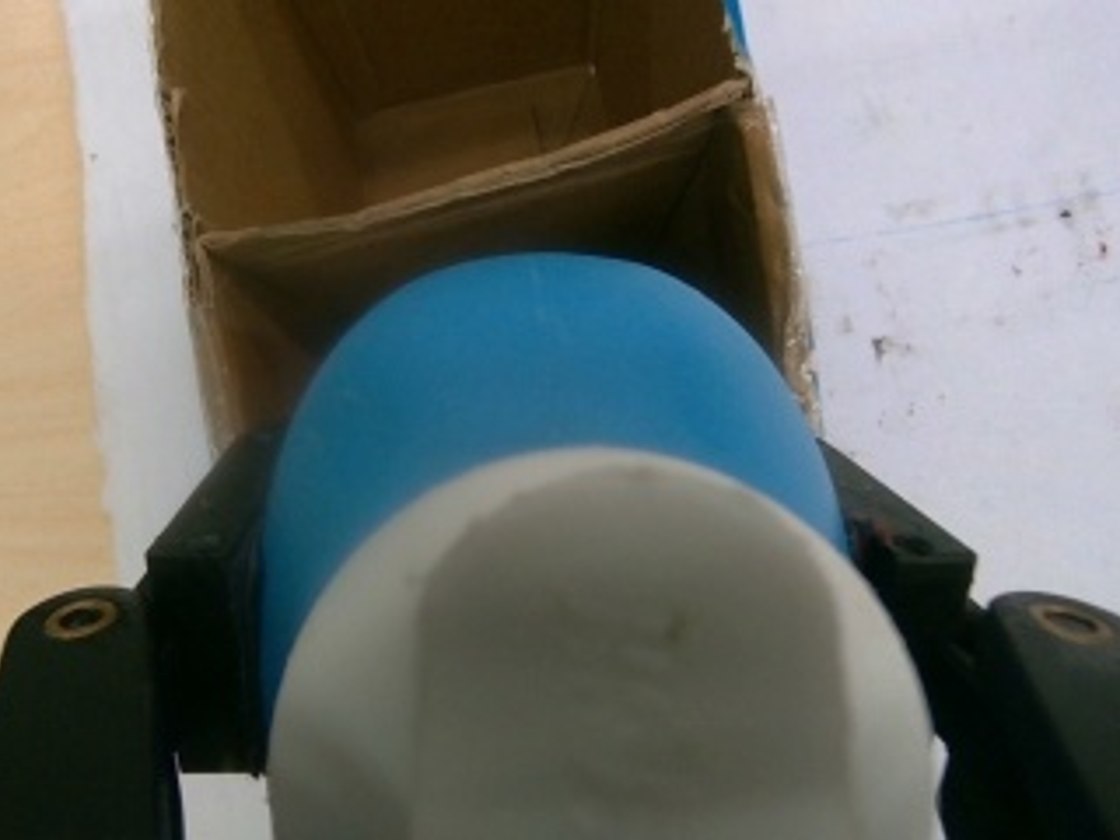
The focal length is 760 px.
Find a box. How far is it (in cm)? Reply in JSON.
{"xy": [407, 134], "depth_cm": 29.2}
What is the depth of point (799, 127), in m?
0.28
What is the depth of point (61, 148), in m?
0.34
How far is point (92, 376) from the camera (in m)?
0.33
